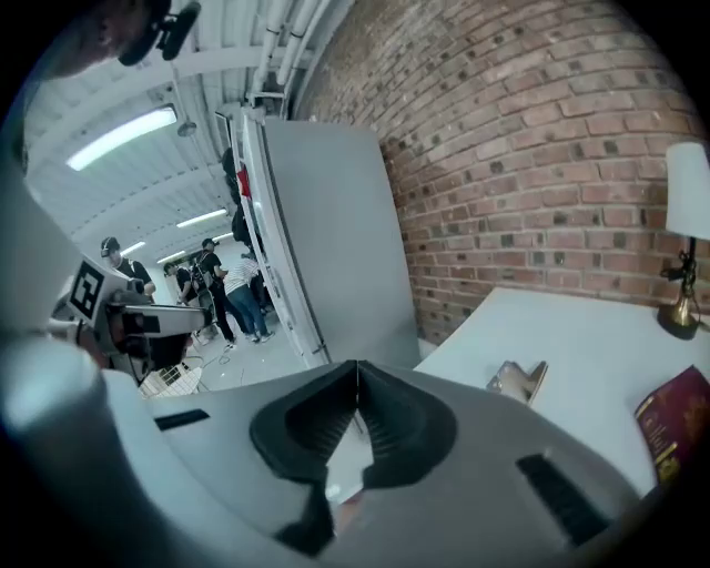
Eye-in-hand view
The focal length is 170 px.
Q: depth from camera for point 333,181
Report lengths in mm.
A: 559 millimeters.
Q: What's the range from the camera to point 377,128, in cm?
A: 68.2 centimeters.
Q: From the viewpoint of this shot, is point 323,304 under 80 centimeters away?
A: Yes.
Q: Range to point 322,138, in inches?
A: 20.3 inches.
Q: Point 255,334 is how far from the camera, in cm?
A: 221.3 centimeters.
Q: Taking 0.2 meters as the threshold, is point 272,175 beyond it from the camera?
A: Yes.
